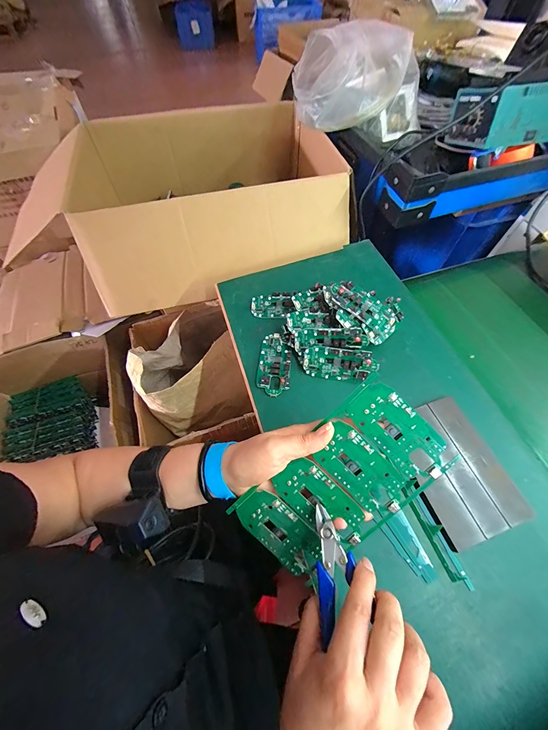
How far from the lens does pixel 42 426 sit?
773 millimetres

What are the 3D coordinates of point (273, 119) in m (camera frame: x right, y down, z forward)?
(-0.002, -0.606, 0.705)

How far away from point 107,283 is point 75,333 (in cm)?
31.2

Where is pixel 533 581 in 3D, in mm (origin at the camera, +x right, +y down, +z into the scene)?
(260, 217, 286)

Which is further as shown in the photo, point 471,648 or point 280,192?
point 280,192

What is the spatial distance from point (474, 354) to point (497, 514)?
219 mm

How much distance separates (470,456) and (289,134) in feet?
2.774

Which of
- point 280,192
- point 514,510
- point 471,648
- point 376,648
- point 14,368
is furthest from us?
point 14,368

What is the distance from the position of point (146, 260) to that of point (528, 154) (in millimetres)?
723

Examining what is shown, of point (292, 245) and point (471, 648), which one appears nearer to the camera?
point (471, 648)

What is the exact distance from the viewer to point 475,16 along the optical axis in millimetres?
657

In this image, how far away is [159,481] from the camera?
0.284 m

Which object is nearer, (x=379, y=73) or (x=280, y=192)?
(x=280, y=192)

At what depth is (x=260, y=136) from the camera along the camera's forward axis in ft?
2.403

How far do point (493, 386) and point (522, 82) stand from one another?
0.512 meters

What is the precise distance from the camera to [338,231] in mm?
564

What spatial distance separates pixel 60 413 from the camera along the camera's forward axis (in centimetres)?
79.1

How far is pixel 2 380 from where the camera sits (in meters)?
0.756

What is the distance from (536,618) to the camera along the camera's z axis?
0.276 metres

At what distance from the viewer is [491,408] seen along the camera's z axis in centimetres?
37.4

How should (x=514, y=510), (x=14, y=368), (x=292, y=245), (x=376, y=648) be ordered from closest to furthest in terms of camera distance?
(x=376, y=648)
(x=514, y=510)
(x=292, y=245)
(x=14, y=368)

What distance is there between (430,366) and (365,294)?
0.140 m

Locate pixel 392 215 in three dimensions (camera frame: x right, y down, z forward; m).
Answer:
(0.222, -0.281, 0.538)
